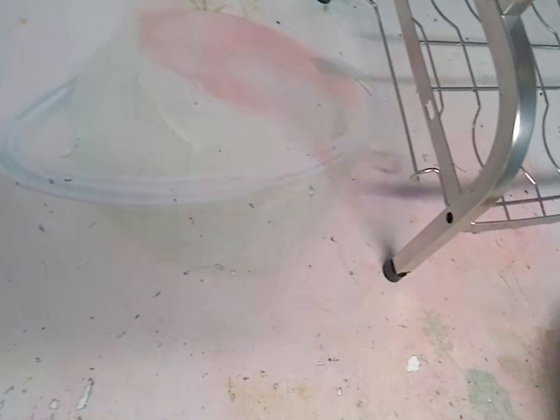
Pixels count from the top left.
the spot at (x=397, y=164) depth (from camera): 37.4 cm
est. distance the spot at (x=530, y=212) to the spot at (x=117, y=174): 32.7 cm
depth of the spot at (x=477, y=360): 32.8 cm
the spot at (x=117, y=174) distance from lens: 30.7 cm
sensor-to-spot at (x=497, y=19) distance: 23.1 cm
the spot at (x=530, y=212) observed depth: 39.7 cm
